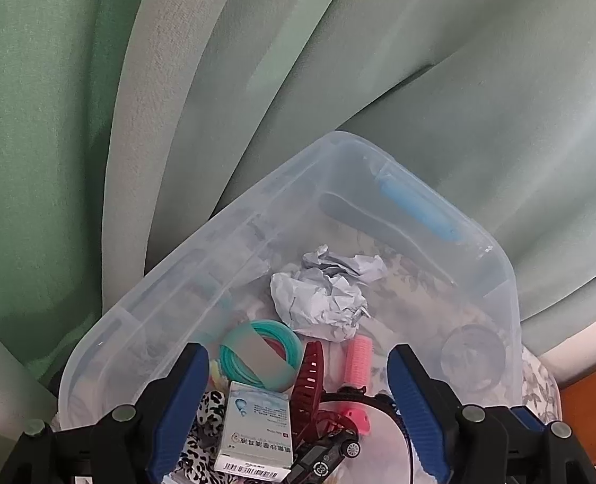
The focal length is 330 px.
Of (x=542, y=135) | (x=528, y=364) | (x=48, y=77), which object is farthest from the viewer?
(x=528, y=364)

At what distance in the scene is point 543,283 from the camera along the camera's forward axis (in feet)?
1.161

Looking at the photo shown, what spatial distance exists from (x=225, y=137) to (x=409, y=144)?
0.196 meters

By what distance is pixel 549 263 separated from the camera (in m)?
0.331

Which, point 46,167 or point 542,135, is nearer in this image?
point 46,167

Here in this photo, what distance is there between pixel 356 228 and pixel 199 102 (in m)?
0.186

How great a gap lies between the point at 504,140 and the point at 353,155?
166 millimetres

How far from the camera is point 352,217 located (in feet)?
1.028

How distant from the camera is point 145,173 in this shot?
0.564ft

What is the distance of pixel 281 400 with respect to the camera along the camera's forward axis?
22.2cm

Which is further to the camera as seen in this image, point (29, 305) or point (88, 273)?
point (88, 273)

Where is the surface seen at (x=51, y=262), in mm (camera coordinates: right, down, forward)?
(-245, 15, 257)

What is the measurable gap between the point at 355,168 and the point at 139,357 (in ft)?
0.773

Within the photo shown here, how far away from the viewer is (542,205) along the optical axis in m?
0.312

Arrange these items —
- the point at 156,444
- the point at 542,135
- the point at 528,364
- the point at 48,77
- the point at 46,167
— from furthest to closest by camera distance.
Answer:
the point at 528,364
the point at 542,135
the point at 46,167
the point at 48,77
the point at 156,444

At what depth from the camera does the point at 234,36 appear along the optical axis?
7.31 inches

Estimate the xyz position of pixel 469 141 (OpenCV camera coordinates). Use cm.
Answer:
(17.9, -10.8, 29.8)

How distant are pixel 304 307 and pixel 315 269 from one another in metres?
0.042

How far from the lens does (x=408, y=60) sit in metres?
0.277

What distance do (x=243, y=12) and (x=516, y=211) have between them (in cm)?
35.7

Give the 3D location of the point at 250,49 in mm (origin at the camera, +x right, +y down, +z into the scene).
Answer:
(-33, -138, 201)

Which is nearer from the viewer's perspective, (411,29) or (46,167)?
(46,167)

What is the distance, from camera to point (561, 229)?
0.310 metres
